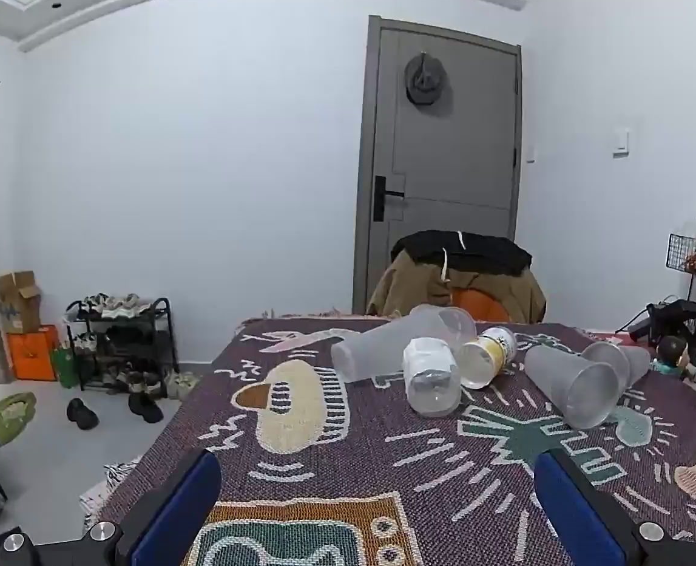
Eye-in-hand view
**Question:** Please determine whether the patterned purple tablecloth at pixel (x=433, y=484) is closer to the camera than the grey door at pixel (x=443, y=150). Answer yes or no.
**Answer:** yes

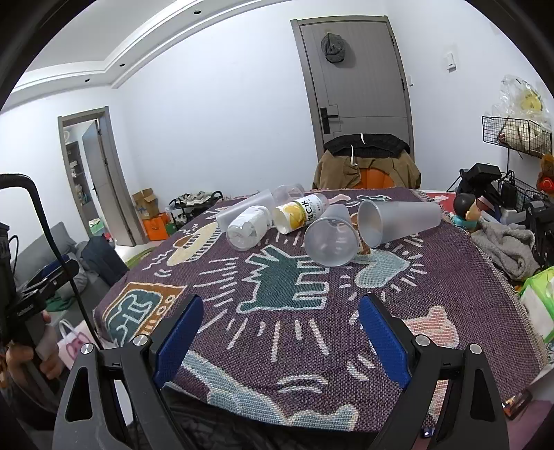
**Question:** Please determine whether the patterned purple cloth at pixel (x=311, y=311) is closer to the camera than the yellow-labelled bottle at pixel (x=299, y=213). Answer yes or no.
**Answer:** yes

